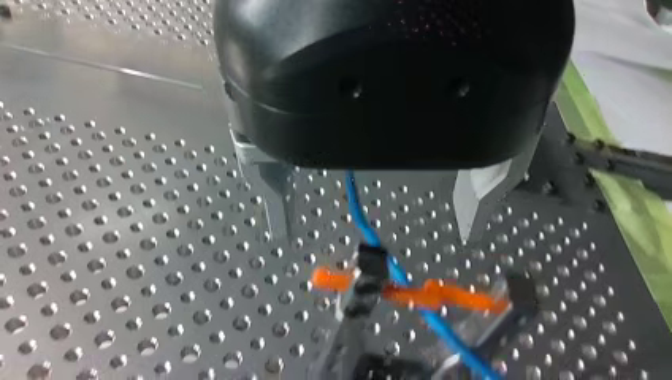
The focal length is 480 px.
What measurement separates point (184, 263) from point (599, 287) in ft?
0.866

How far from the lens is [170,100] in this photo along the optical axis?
36.1 cm

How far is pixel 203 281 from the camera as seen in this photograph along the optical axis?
0.260 meters

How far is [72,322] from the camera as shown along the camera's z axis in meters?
0.229

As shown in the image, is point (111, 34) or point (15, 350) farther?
point (111, 34)

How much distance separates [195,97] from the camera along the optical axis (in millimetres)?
371

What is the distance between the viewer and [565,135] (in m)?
0.449

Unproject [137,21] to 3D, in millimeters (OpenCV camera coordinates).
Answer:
(-181, -163, 429)

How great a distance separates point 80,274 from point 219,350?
0.083m

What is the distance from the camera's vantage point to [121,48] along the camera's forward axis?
395mm

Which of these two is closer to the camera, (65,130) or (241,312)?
(241,312)

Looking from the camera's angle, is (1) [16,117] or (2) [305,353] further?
(1) [16,117]

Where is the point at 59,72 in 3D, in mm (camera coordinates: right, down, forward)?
(-209, -98, 357)

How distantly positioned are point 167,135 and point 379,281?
0.961ft

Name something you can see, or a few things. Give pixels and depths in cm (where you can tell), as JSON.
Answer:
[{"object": "blue cable", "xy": [360, 222]}, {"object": "orange-tabbed fork clip", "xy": [412, 295], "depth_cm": 8.3}]

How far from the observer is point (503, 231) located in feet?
1.106

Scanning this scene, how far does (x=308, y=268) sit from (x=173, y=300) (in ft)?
0.246

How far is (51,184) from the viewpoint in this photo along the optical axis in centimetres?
28.3
